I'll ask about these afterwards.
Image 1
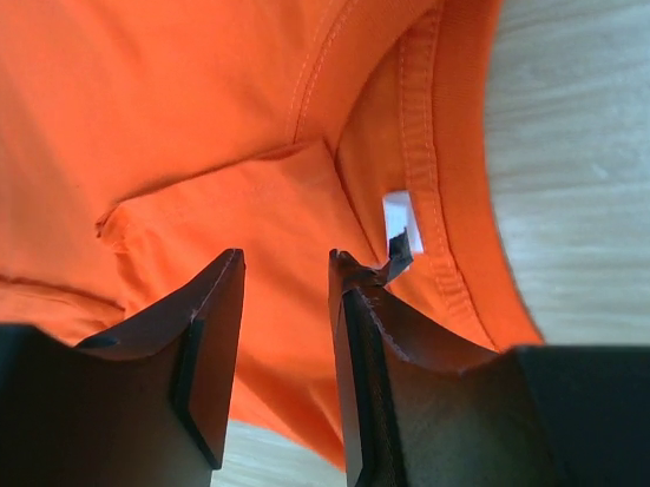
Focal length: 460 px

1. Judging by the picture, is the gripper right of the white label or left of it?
left
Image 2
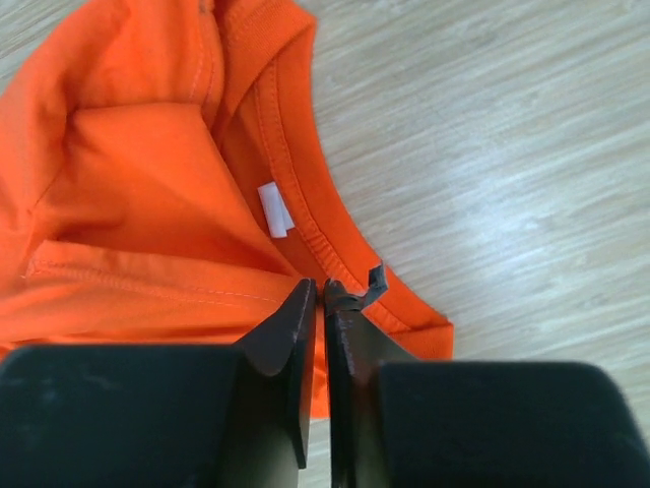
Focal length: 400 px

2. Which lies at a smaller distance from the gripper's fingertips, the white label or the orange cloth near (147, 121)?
the white label
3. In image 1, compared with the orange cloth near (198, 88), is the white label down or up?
down
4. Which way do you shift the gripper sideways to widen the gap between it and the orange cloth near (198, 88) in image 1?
right
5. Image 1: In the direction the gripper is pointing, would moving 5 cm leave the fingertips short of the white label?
no
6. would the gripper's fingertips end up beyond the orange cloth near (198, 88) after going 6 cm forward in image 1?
no
